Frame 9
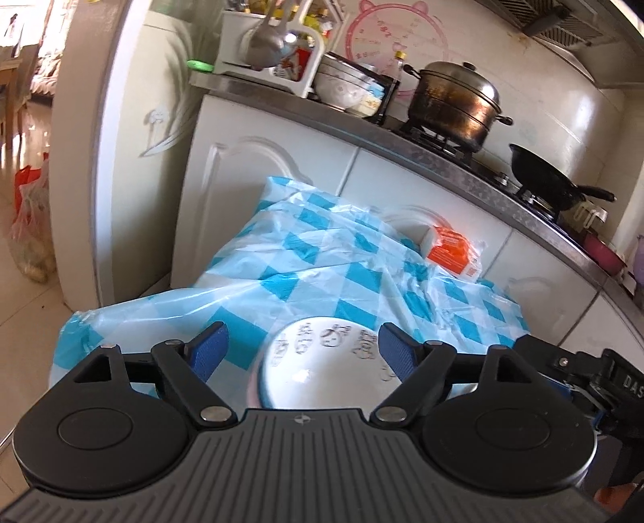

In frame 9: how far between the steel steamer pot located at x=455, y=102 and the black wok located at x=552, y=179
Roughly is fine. 336mm
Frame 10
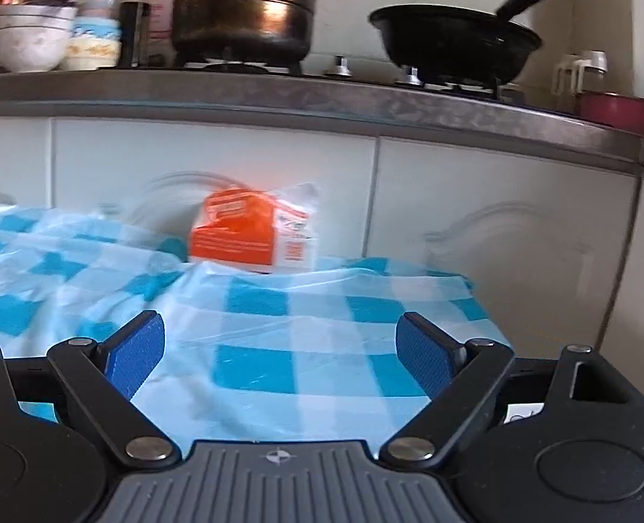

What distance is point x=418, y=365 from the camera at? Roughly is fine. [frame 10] 126mm
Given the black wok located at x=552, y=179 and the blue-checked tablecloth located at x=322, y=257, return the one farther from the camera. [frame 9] the black wok
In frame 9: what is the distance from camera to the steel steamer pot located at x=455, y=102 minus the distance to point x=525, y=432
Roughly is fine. 549mm
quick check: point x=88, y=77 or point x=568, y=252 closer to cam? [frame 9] point x=88, y=77
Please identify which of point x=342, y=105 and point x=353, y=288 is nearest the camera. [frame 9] point x=353, y=288
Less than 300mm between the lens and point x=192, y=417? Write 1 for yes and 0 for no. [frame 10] 1
